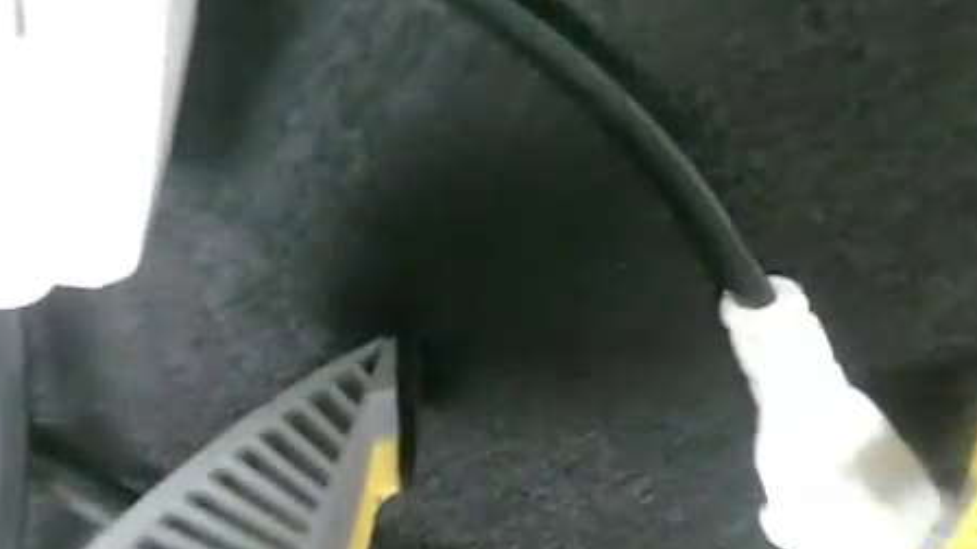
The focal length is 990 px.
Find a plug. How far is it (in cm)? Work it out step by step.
Position in the image: (851, 506)
Edge pixels: (763, 492), (878, 412)
Span in the image = sqrt((878 - 763)**2 + (492 - 412)**2) = 140 px
Actual span ~ 1.6 cm
Distance = focal length * actual span / span in the image = 990 * 1.6 / 140 = 11.3 cm
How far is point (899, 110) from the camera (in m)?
0.10
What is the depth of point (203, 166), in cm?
10.1
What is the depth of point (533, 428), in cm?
12.5
